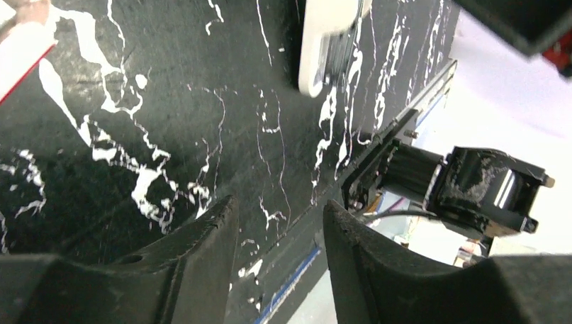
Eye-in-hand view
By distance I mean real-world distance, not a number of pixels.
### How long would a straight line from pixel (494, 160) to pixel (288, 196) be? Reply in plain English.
Straight-line distance, pixel (494, 160) to pixel (288, 196): 21.7 centimeters.

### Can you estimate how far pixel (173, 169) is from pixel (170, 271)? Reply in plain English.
The 3D distance between pixel (170, 271) and pixel (173, 169) comes to 7.6 centimeters.

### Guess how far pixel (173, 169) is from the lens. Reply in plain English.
Measured from the camera, pixel (173, 169) is 13.2 centimeters away.

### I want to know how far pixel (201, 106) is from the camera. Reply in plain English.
From where the picture was taken, pixel (201, 106) is about 13.3 centimeters away.

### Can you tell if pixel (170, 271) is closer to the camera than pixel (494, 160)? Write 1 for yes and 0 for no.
1

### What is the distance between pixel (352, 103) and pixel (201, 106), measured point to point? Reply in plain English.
From pixel (352, 103) to pixel (201, 106) it is 15.7 centimeters.

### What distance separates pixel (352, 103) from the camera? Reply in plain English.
In camera coordinates, pixel (352, 103) has a depth of 25.8 centimeters.

